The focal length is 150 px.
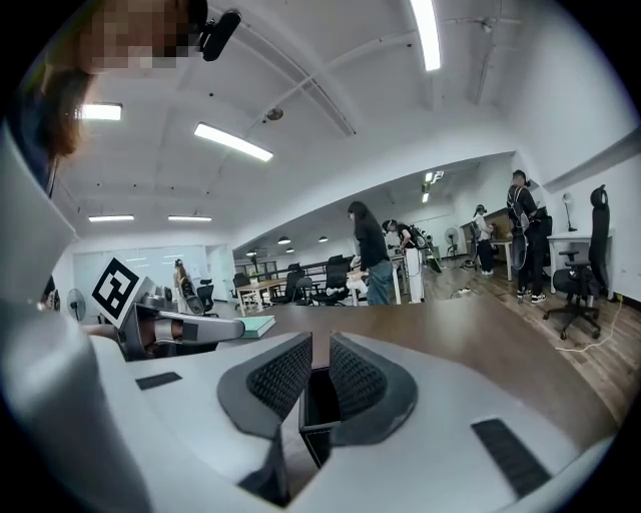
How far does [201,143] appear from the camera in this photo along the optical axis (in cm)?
205.8

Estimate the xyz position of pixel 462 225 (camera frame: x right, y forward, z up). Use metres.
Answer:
(4.742, 3.981, 1.027)

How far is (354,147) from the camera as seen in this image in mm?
2546

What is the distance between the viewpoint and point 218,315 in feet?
12.640

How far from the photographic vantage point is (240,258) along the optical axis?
17.510 ft

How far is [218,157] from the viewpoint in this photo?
2589 millimetres

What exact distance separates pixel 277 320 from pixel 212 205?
5660 mm

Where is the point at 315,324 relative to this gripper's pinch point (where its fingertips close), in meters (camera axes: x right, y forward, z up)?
(-0.017, 0.506, -0.235)

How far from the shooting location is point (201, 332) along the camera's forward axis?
0.431 feet

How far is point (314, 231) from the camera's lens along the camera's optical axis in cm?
519.5

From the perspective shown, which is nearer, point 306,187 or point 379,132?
point 379,132

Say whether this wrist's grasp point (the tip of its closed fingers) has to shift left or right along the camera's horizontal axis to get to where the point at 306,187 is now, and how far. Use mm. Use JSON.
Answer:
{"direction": "left", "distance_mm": 321}

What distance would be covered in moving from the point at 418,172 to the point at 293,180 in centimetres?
266.2

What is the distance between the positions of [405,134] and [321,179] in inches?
72.39

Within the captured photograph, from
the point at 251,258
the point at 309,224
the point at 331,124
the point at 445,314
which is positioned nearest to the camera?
the point at 445,314

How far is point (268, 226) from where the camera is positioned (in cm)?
401.6

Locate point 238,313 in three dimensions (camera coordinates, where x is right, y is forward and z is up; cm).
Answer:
(-236.6, 387.9, -162.5)

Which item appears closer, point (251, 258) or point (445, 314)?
point (445, 314)

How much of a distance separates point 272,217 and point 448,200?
5789 mm

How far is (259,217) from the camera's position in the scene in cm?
421.0

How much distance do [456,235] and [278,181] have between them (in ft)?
19.514

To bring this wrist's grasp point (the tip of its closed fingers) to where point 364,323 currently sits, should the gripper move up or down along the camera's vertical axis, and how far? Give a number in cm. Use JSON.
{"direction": "down", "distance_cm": 20.1}

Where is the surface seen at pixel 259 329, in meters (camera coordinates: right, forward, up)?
(-0.248, 0.551, -0.293)

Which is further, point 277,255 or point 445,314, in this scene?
point 277,255

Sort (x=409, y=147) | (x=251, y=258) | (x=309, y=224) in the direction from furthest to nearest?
1. (x=309, y=224)
2. (x=251, y=258)
3. (x=409, y=147)

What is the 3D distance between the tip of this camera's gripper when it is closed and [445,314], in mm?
557

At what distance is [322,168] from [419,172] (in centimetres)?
190.4
